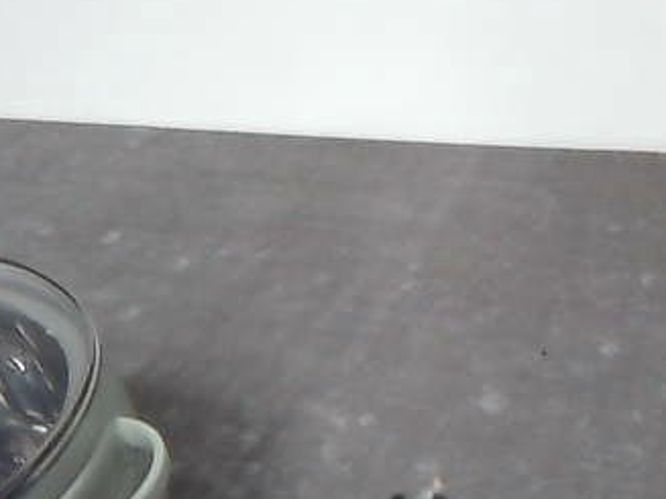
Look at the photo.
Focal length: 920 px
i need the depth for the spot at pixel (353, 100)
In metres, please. 0.845m.
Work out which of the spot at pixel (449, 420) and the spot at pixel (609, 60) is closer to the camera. The spot at pixel (449, 420).
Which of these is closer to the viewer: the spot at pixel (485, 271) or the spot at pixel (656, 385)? The spot at pixel (656, 385).
